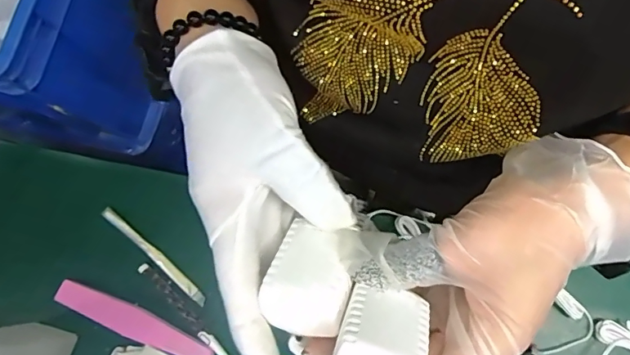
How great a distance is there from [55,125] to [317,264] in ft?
2.090

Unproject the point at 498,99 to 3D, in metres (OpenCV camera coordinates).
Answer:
(0.091, -0.038, 0.215)

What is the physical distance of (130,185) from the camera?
1.815 ft

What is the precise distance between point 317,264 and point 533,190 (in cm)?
10.8

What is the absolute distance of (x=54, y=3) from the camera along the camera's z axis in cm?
50.1

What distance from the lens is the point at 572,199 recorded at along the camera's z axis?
0.638 feet

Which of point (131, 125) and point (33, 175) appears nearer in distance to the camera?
point (33, 175)

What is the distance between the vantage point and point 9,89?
0.496 m

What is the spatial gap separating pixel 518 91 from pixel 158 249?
1.403 ft

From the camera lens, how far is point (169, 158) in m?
0.760

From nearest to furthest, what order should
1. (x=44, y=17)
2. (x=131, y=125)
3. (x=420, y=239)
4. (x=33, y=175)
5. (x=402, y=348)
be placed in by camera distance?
(x=402, y=348) < (x=420, y=239) < (x=44, y=17) < (x=33, y=175) < (x=131, y=125)

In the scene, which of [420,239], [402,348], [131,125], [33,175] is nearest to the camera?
[402,348]

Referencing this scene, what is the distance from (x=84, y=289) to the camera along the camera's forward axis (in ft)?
1.677

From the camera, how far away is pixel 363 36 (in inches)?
9.53

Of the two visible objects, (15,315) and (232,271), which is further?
(15,315)

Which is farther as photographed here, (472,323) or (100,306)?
(100,306)

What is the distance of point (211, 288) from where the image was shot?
0.508 meters

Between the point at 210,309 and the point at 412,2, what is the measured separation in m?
0.408

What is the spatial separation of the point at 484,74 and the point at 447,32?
32 millimetres

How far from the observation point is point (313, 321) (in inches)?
8.15

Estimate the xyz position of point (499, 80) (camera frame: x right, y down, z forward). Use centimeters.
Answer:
(8.7, -4.5, 20.5)

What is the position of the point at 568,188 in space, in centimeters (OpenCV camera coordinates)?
(11.7, 0.5, 19.7)

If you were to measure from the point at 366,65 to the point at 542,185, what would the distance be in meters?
0.115
